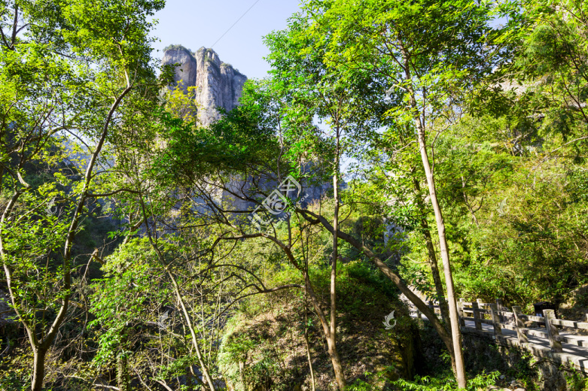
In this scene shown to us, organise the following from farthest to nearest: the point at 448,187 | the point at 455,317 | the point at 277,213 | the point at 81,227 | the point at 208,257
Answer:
1. the point at 208,257
2. the point at 448,187
3. the point at 277,213
4. the point at 81,227
5. the point at 455,317

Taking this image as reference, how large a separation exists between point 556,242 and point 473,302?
503 centimetres

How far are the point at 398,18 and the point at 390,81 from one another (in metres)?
1.76

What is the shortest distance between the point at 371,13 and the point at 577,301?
12.6 m

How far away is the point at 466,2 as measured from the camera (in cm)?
452

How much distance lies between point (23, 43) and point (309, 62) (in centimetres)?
563

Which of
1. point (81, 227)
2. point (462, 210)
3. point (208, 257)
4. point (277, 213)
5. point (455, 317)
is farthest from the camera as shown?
point (462, 210)

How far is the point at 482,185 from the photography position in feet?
43.5

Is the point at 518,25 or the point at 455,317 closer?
the point at 455,317

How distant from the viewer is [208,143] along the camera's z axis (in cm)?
608

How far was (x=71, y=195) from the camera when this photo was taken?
539 centimetres

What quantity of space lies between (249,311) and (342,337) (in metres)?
2.81

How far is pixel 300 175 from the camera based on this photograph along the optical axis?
6.15 metres

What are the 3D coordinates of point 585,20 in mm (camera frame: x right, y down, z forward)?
(4824, -2900, 5295)

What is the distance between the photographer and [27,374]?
6.39 meters

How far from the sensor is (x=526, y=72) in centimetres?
539

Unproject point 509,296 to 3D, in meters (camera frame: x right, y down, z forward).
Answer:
(8.19, 3.89, 11.60)

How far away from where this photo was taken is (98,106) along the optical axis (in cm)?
586

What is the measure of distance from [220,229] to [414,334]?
21.3ft

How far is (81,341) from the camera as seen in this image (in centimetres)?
848

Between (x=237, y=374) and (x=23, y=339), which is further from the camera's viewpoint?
(x=23, y=339)

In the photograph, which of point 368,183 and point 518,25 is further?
point 368,183

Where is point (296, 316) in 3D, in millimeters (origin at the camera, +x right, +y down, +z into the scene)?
(43, 3519, 8431)
